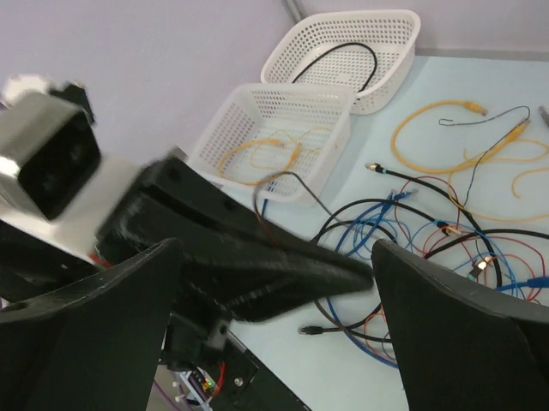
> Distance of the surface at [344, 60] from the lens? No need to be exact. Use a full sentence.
The surface at [344, 60] sits 83 cm from the camera.
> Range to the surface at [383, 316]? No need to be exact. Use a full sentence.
The surface at [383, 316] sits 52 cm from the camera.
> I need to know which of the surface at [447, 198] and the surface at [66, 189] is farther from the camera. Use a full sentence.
Of the surface at [447, 198] and the surface at [66, 189], the more distant from the viewpoint is the surface at [447, 198].
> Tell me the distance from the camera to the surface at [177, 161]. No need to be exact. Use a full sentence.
The surface at [177, 161] lies at roughly 17 cm from the camera.
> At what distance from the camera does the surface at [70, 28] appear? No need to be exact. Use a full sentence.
The surface at [70, 28] appears at a camera distance of 57 cm.
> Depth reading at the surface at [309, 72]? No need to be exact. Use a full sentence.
The surface at [309, 72] is at a depth of 88 cm.
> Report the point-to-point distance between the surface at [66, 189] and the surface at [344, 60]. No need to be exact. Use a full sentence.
The distance from the surface at [66, 189] to the surface at [344, 60] is 80 cm.
